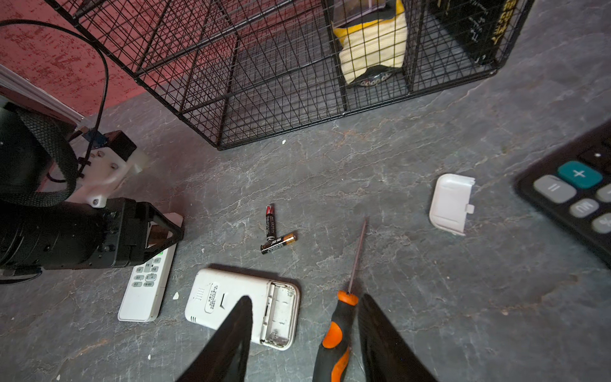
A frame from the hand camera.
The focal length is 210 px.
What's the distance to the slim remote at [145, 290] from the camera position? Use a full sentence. From the viewpoint of this photo, the slim remote at [145, 290] is 27.4 centimeters away.
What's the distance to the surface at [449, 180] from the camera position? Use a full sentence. From the viewpoint of this photo, the surface at [449, 180] is 21.4 centimeters away.
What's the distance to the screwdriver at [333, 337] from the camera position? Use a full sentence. From the viewpoint of this photo, the screwdriver at [333, 337] is 18.3 centimeters away.
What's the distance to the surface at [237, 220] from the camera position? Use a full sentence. From the viewpoint of this photo, the surface at [237, 220] is 29.2 centimeters away.
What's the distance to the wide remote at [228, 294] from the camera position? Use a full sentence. From the viewpoint of this photo, the wide remote at [228, 294] is 23.6 centimeters away.
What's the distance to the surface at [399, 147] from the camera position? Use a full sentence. From the viewpoint of this photo, the surface at [399, 147] is 25.6 centimeters away.
